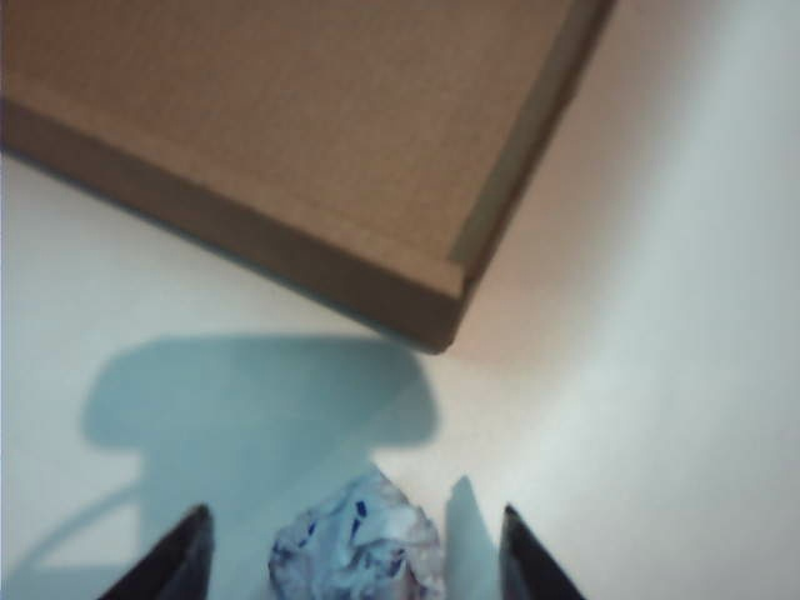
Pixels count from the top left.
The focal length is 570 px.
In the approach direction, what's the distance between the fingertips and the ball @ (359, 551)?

~0.011 meters.

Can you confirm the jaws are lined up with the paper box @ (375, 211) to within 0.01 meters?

Nope.

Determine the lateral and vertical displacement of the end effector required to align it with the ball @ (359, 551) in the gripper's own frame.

0.001 meters left / 0.020 meters down.

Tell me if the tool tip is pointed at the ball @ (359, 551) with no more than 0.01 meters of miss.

Nope.

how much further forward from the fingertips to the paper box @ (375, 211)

~0.077 meters.

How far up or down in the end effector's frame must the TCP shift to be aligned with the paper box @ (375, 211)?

0.028 meters up.

